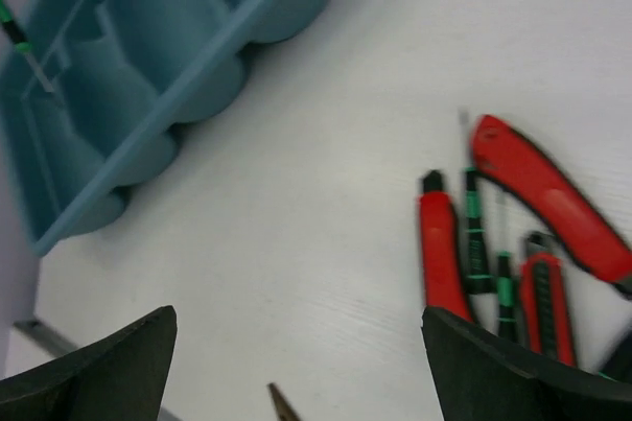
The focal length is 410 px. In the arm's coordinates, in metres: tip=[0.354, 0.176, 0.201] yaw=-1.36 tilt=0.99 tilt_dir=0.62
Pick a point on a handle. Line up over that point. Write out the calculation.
Handle: at (442, 274)
Going straight down, the gripper lands at: (432, 289)
Gap right in the image ≈ 0.007 m
Gap up in the image ≈ 0.012 m
Image right, in the arm's axes = (cos(yaw), sin(yaw)) = (cos(-1.36), sin(-1.36)) = (0.209, -0.978)
Image up, in the arm's axes = (-sin(yaw), cos(yaw)) = (0.978, 0.209)
Move = gap right × image right + gap up × image up = 0.007 × (0.209, -0.978) + 0.012 × (0.978, 0.209) = (0.013, -0.004) m
Target = tip + move = (0.354, 0.176) + (0.013, -0.004) = (0.367, 0.172) m
Length of the move = √(0.013² + (-0.004)²) = 0.014 m
Lined up before the move (within 0.02 m)? 0.014 < 0.02, so yes
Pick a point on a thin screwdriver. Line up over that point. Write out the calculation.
Thin screwdriver: at (505, 271)
Going straight down, the gripper lands at: (432, 289)
Gap right in the image ≈ 0.050 m
Gap up in the image ≈ 0.014 m
Image right, in the arm's axes = (cos(yaw), sin(yaw)) = (cos(-1.36), sin(-1.36)) = (0.209, -0.978)
Image up, in the arm's axes = (-sin(yaw), cos(yaw)) = (0.978, 0.209)
Move = gap right × image right + gap up × image up = 0.050 × (0.209, -0.978) + 0.014 × (0.978, 0.209) = (0.024, -0.046) m
Target = tip + move = (0.354, 0.176) + (0.024, -0.046) = (0.378, 0.130) m
Length of the move = √(0.024² + (-0.046)²) = 0.052 m
Lined up before the move (within 0.02 m)? 0.052 ≥ 0.02, so no
